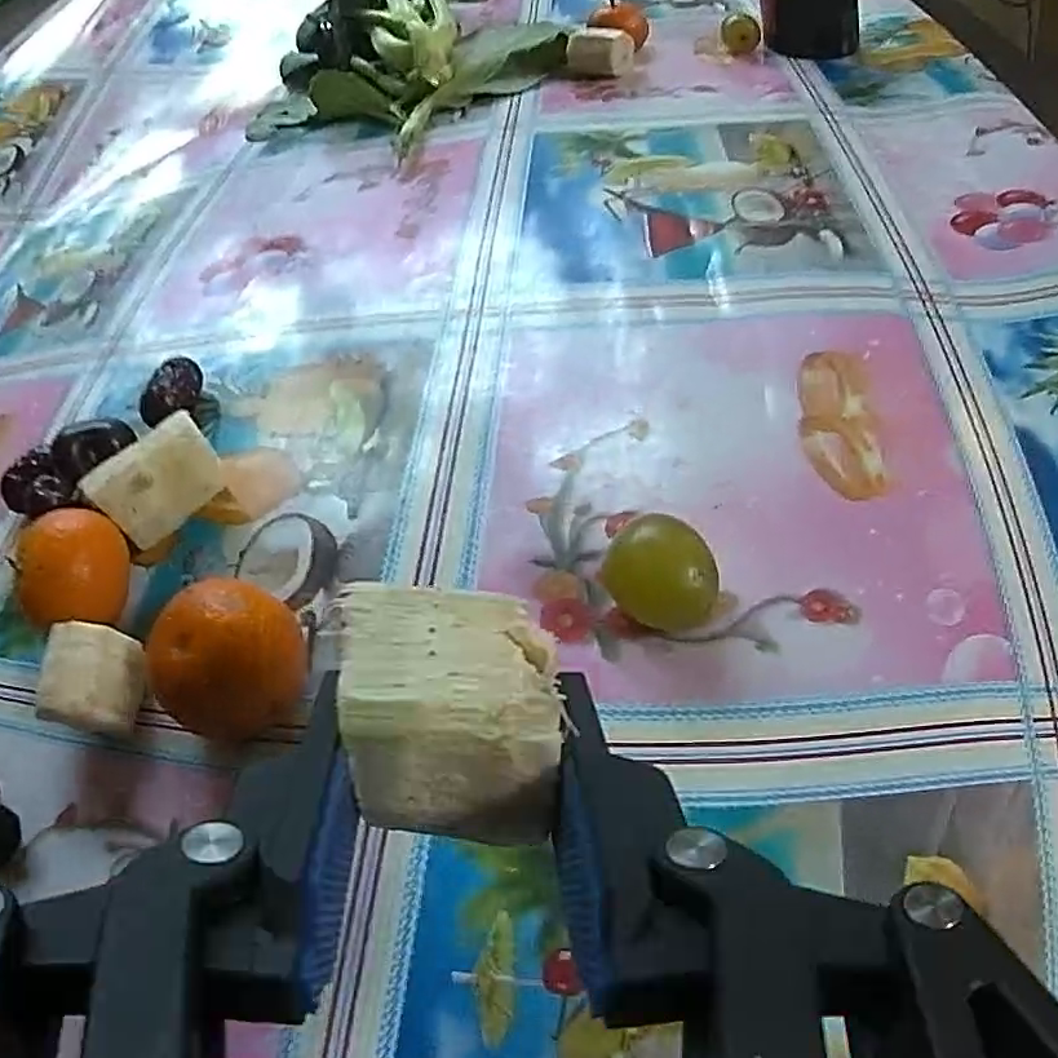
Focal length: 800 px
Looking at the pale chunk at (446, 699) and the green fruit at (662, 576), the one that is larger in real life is the pale chunk.
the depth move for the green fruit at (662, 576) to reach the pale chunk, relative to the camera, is closer
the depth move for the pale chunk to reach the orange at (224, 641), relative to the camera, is farther
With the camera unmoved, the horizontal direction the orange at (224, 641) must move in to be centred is right.
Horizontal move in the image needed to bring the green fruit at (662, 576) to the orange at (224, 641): left.
